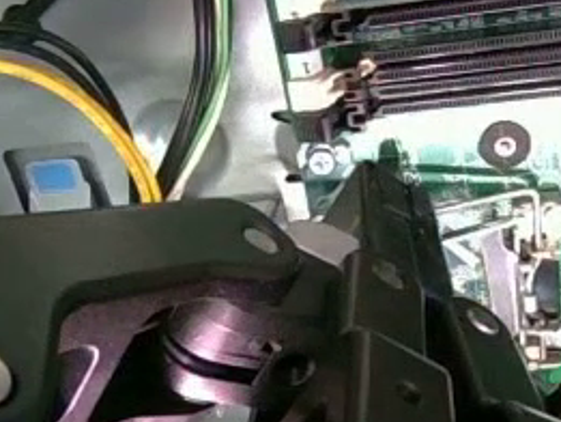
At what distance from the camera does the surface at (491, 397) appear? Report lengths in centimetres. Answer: It's about 10.5 centimetres away.
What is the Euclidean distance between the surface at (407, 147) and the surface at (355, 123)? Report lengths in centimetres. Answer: Roughly 2.3 centimetres.
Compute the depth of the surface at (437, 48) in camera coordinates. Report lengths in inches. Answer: 7.3 inches or so.
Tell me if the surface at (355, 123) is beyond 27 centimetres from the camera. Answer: no
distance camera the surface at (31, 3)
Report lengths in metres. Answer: I'd estimate 0.212 metres.
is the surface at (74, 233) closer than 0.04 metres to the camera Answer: no
